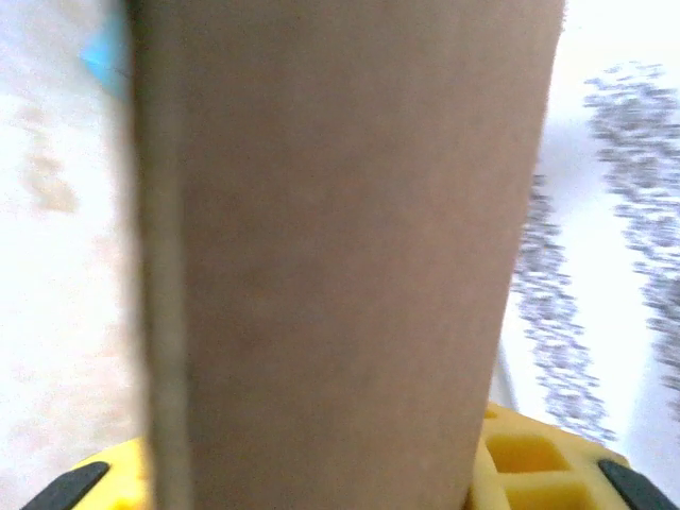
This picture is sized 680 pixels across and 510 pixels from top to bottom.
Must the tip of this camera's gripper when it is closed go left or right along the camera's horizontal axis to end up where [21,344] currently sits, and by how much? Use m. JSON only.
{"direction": "left", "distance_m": 0.188}

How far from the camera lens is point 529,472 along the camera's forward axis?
0.06 meters

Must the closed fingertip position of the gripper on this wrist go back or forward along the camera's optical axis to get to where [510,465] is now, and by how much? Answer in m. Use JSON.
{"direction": "back", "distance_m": 0.029}

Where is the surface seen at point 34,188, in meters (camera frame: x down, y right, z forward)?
(-0.045, -0.194, 0.262)

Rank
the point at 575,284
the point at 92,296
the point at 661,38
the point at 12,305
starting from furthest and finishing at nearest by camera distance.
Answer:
the point at 575,284 → the point at 661,38 → the point at 92,296 → the point at 12,305

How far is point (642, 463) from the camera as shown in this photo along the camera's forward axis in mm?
446

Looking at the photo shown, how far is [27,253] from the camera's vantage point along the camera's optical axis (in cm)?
25.3

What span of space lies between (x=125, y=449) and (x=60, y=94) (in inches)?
11.84

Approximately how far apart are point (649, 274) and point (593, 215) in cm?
8.0

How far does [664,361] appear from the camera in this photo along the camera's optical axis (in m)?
0.42

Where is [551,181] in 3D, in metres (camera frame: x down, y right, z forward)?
(-0.090, 0.243, 0.476)

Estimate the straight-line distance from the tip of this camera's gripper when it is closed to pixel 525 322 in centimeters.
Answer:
49.1

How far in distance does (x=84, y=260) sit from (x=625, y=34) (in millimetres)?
515

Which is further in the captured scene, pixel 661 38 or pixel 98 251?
pixel 661 38

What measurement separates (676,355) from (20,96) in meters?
0.59

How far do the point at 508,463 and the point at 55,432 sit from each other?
27.5cm

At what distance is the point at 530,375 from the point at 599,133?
29.6 cm

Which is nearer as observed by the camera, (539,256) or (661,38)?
(661,38)

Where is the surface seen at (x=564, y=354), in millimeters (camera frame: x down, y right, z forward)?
(112, 266, 492)

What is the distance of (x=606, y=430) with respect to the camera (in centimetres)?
46.8

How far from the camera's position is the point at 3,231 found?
9.78 inches

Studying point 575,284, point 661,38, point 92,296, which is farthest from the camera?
point 575,284

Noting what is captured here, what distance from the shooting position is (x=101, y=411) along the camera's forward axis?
10.25 inches

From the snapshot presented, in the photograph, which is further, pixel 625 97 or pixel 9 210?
pixel 625 97

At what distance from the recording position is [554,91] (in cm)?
46.1

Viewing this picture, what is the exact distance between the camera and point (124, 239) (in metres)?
0.29

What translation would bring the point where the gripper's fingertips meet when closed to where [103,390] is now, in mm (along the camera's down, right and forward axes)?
(48, -151, 170)
